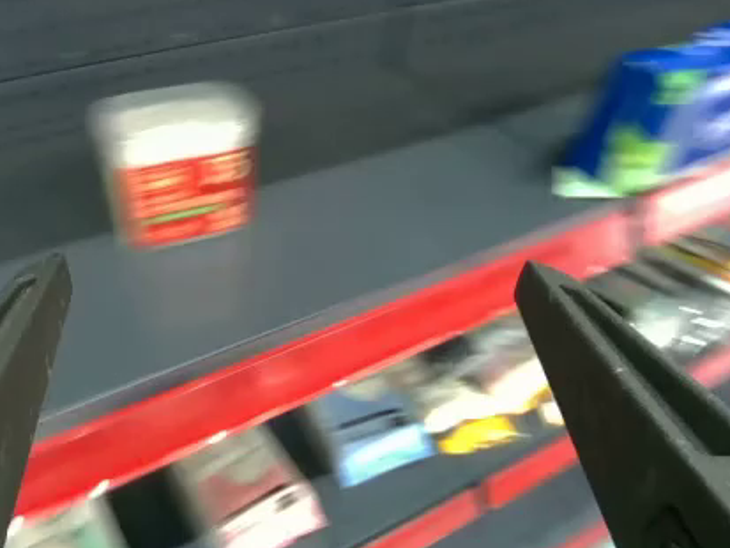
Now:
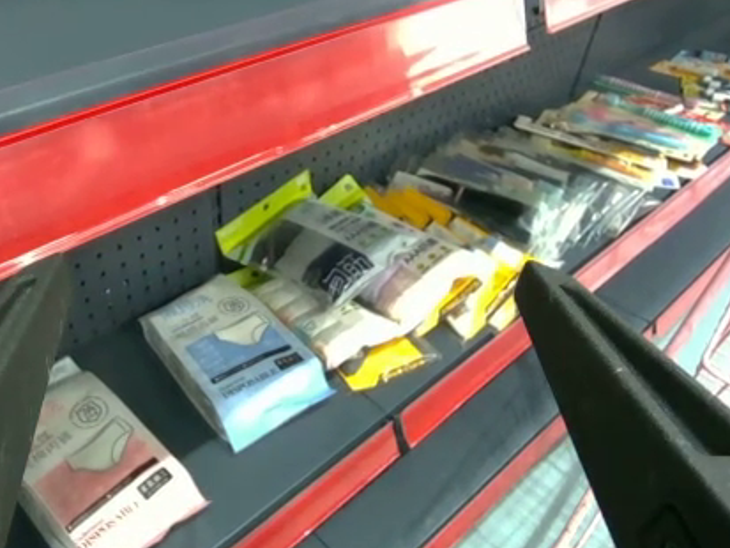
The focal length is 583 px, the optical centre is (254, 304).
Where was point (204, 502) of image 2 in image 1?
[324, 523]
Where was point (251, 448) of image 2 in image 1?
[360, 487]
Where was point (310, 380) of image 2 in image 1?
[415, 440]
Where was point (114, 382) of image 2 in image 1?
hidden
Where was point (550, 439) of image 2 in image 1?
hidden
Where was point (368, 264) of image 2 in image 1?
[477, 351]
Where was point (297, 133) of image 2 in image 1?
[453, 324]
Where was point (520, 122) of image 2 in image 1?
hidden
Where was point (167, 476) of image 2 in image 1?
[292, 499]
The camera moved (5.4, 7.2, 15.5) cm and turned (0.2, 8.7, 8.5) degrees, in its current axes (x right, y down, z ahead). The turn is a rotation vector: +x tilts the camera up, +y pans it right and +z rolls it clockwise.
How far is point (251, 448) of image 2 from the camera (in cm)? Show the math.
Same point in image 1: (360, 487)
Lens distortion: small
With the camera's turn undone = (360, 487) rotated by (-0.2, -8.7, -8.5) degrees = (296, 475)
Shift in x = 296 - 251 = 45 px
Pixels from centre = 296 - 254 = 42 px
Depth = (focal length * move right - pixels from centre * move ahead) / shift = (583 * 5.4 - 42 * 15.5) / 45 = (3148.2 - 651) / 45 = 2497.2 / 45 = 55.5 cm
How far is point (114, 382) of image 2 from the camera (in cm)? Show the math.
Same point in image 1: hidden, so can't triangulate
Depth by eye: about 61.6 cm
